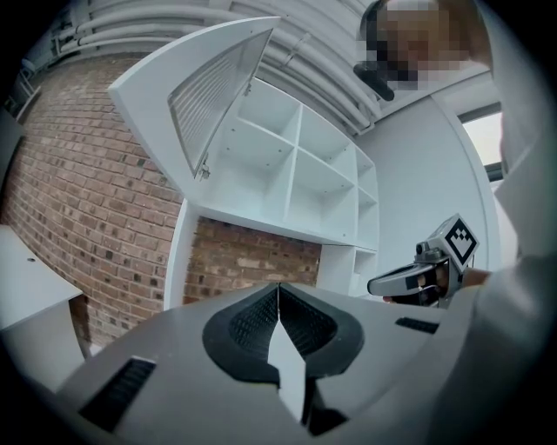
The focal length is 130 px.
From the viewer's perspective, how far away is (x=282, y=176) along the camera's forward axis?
0.514 m

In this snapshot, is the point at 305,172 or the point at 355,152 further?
the point at 355,152

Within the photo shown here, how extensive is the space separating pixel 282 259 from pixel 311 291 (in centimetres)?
68.5

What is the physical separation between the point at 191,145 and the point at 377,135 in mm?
1820

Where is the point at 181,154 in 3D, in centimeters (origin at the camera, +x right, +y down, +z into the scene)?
(-14.9, -10.1, 16.4)

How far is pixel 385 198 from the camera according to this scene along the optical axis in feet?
3.321

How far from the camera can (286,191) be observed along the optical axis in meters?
0.446

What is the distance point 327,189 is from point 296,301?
2.516 feet

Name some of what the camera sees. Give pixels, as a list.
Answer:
- open white shelves [296,182]
- cabinet door [209,88]

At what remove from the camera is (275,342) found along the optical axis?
1.520 ft

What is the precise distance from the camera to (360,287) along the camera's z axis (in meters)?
0.717

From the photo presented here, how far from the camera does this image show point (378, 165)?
3.665 ft

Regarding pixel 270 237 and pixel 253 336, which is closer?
pixel 253 336

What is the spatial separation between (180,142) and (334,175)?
62.5 cm

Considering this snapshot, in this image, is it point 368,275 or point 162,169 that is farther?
point 368,275

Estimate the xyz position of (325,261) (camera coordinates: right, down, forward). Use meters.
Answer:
(0.275, 0.245, 0.729)

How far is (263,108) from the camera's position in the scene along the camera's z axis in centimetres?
58.5

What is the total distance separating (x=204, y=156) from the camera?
289 mm
